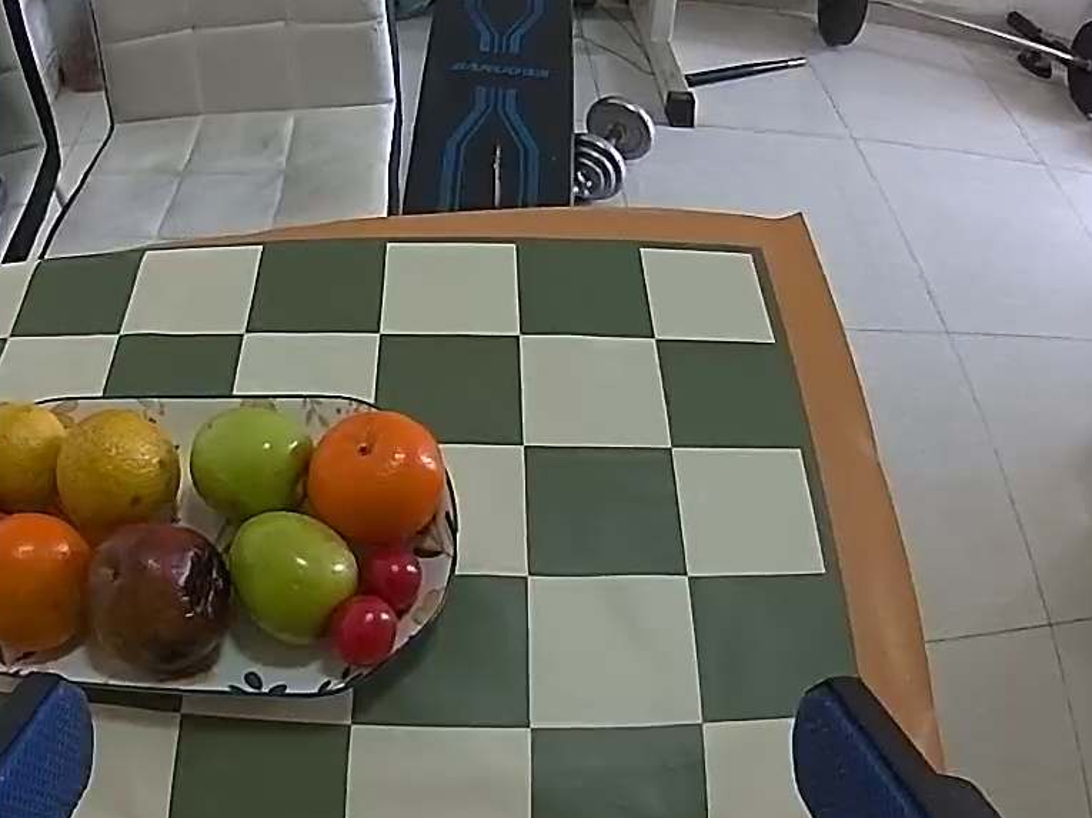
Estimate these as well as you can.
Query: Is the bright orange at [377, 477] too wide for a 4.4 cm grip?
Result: yes
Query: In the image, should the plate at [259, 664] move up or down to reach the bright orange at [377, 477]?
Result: up
